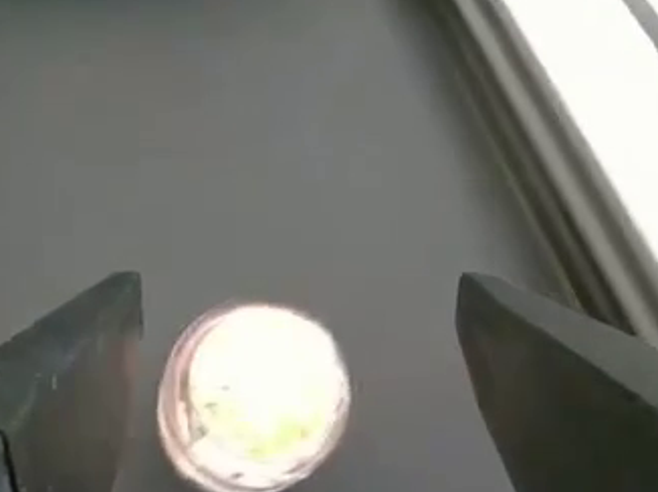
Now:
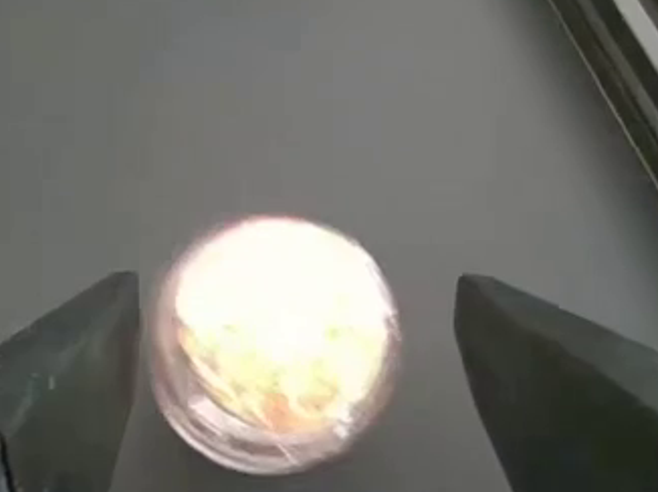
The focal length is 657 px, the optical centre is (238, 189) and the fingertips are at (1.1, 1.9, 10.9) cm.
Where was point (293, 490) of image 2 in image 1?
out of view
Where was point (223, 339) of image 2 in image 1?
[217, 396]
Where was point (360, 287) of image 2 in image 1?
[321, 359]
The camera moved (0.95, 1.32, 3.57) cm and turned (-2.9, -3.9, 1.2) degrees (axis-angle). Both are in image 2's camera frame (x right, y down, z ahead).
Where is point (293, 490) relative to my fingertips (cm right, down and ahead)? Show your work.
In image 1: out of view, so can't triangulate
Estimated depth ≈ 13.5 cm
Right of the camera = (x - centre x) * depth / focal length = (293 - 238) * 13.5 / 657 = 1.1 cm
Down from the camera = (y - centre y) * depth / focal length = (490 - 189) * 13.5 / 657 = 6.2 cm
From the fingertips = (right, down, depth) - fingertips = (1.1, 6.2, 13.5) - (1.1, 1.9, 10.9) = (0.0, 4.3, 2.6) cm
Is that point where the fingertips would close? no
